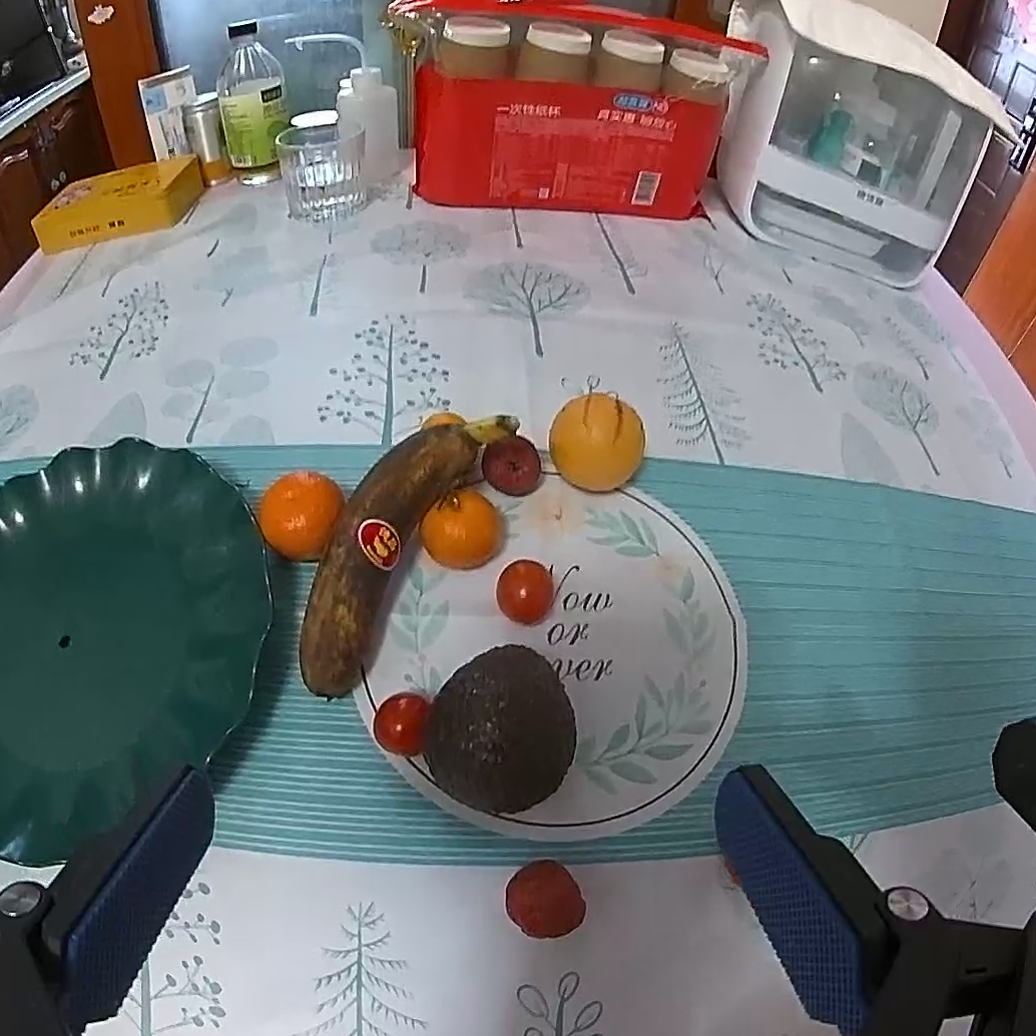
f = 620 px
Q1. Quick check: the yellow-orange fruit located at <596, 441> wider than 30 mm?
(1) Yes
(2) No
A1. (1) Yes

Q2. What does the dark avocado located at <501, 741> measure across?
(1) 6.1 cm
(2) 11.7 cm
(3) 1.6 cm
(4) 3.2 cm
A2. (1) 6.1 cm

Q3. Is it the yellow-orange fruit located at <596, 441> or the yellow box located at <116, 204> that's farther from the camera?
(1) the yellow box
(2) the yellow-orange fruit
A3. (1) the yellow box

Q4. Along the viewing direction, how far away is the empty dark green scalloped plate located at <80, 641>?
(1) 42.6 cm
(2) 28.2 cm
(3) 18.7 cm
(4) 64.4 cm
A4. (2) 28.2 cm

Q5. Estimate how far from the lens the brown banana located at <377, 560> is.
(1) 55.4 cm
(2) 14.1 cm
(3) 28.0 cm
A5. (3) 28.0 cm

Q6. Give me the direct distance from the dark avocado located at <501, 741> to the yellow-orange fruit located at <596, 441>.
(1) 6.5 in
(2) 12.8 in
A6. (1) 6.5 in

